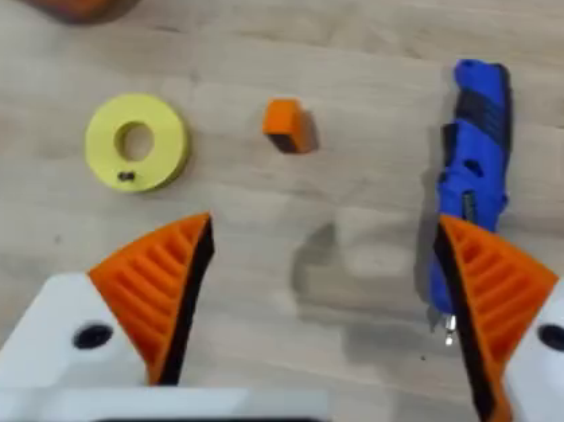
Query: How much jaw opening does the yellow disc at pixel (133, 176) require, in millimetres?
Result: The real width of the yellow disc at pixel (133, 176) is roughly 92 millimetres.
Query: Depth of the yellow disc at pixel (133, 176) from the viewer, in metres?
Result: Relative to the camera, the yellow disc at pixel (133, 176) sits at a depth of 0.423 metres.
